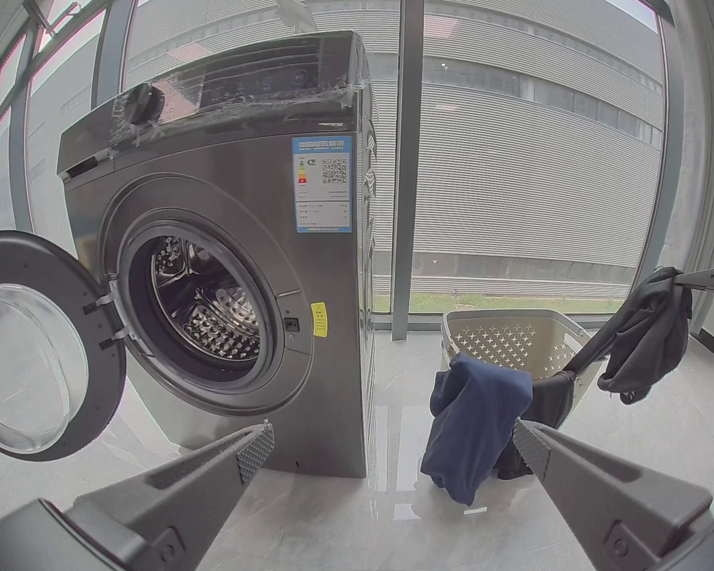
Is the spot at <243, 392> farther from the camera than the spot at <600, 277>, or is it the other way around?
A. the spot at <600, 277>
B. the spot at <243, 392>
A
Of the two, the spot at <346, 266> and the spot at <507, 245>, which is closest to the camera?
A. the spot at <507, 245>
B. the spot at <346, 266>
B
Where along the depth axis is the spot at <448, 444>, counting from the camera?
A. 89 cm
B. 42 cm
B
